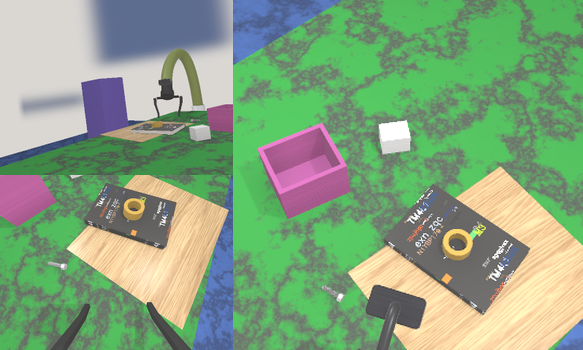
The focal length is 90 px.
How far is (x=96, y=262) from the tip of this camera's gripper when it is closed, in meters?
0.102

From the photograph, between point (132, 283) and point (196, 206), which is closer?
point (132, 283)

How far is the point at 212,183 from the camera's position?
294mm

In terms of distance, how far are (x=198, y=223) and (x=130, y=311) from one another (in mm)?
287

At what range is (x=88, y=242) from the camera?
0.737 feet

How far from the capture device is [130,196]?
0.250 metres

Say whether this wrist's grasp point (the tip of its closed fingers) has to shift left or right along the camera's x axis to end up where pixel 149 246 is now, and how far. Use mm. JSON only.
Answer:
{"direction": "right", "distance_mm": 78}

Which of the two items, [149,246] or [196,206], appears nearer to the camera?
[149,246]

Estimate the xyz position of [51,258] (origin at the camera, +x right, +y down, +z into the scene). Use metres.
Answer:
(-0.150, -0.010, 0.212)

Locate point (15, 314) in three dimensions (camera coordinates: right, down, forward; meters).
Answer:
(-0.195, 0.100, 0.177)

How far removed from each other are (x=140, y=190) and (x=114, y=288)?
0.299 m

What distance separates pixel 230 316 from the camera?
1.013m

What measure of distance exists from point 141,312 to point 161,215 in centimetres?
23.5

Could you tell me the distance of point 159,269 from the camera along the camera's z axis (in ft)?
0.678

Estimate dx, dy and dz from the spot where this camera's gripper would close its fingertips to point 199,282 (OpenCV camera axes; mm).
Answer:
(177, -33, 35)

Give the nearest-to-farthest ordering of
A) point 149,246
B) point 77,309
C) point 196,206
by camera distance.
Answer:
point 77,309 → point 149,246 → point 196,206

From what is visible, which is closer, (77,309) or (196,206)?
(77,309)

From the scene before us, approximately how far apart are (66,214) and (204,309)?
151.9 cm

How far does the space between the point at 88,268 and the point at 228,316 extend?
64.45 inches

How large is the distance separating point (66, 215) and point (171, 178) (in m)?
0.355

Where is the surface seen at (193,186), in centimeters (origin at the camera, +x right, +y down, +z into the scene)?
(24.3, -24.1, 29.0)

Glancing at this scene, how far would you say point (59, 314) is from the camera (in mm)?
177

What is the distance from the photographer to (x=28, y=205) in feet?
0.729

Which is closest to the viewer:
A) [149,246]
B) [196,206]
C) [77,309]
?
[77,309]

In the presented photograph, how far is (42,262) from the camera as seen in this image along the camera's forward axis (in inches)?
8.21

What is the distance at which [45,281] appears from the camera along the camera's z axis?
0.643 feet
